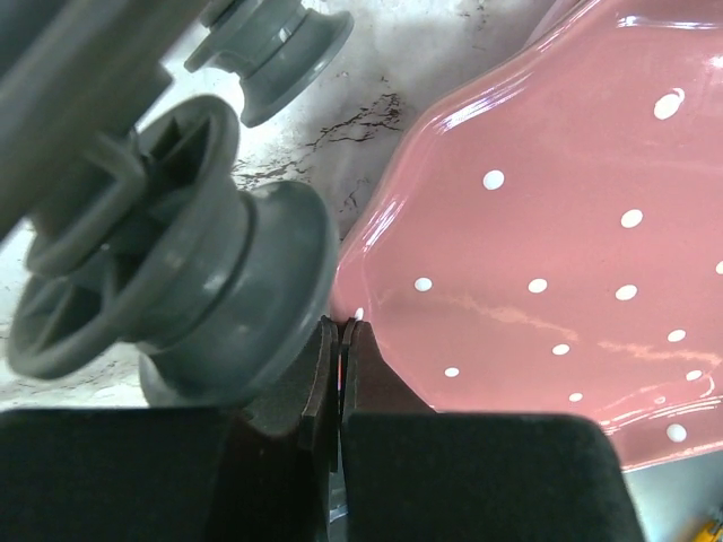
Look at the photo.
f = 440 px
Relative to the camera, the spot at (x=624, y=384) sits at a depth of 7 in.
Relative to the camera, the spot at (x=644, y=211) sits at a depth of 6 in.
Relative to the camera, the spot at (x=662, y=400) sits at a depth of 8 in.
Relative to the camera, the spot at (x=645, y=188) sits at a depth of 6 in.
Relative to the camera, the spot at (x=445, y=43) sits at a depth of 5 in.
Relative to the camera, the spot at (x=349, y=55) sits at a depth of 5 in.
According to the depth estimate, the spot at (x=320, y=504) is 3 in from the camera.
